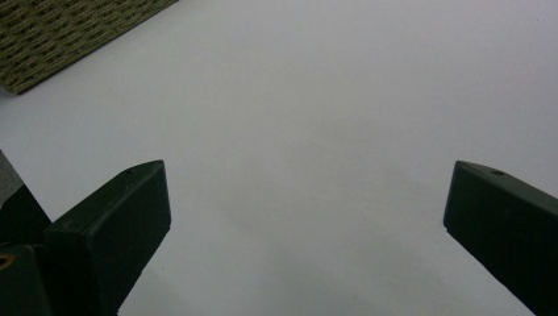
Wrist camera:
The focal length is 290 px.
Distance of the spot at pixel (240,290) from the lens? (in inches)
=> 7.0 inches
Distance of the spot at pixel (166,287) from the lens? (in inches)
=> 7.3 inches
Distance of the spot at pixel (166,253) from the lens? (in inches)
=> 7.8 inches
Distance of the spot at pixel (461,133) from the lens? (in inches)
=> 8.5 inches
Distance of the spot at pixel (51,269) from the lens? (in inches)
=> 2.2 inches
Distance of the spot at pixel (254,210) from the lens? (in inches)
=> 8.2 inches
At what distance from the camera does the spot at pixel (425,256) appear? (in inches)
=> 6.8 inches
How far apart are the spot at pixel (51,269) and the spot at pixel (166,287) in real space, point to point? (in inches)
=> 5.8 inches
